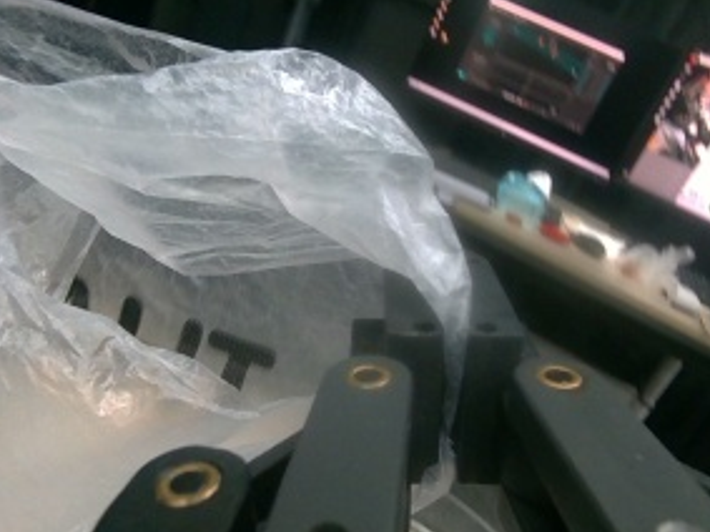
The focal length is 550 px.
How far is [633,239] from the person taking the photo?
1.374 meters

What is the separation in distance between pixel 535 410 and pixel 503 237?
1044 mm

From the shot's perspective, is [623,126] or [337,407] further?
[623,126]

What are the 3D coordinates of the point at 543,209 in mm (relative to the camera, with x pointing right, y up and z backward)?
(421, 126, -1195)

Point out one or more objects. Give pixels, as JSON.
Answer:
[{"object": "crumpled film", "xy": [169, 189]}]

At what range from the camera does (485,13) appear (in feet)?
4.544

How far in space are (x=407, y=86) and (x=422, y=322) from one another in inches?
59.76

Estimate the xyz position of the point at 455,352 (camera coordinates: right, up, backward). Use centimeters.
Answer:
(1.5, -1.3, -8.1)

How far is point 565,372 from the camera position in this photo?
72mm

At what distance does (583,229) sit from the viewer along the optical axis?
1.307m

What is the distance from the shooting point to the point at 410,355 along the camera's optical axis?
0.264 feet

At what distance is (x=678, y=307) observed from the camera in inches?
42.13

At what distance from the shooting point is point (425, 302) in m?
0.091

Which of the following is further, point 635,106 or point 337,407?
point 635,106

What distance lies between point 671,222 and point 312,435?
150.3 centimetres

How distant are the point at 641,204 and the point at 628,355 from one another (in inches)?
17.84

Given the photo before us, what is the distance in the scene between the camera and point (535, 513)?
70 mm

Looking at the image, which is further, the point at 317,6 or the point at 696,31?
the point at 317,6
